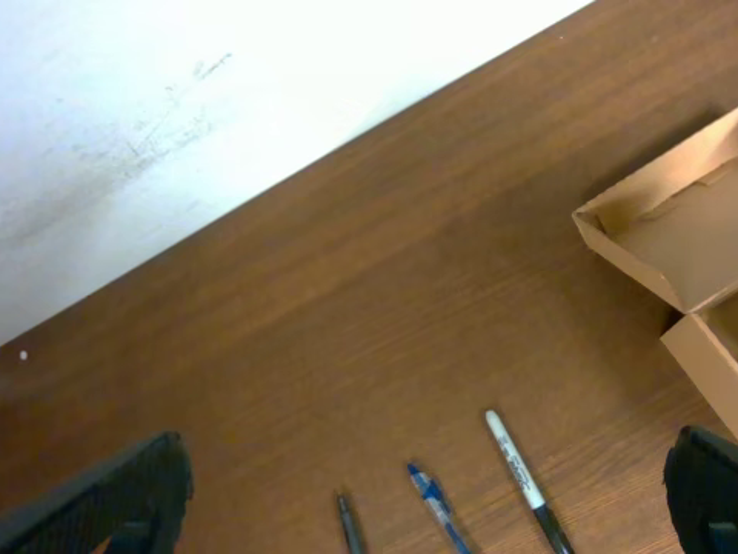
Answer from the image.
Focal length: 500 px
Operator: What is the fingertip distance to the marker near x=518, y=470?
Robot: That's about 36.1 cm.
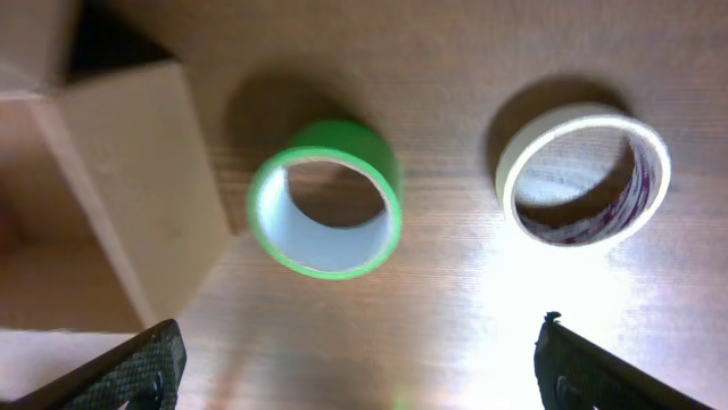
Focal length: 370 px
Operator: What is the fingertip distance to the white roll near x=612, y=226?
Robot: That's about 21.2 cm.
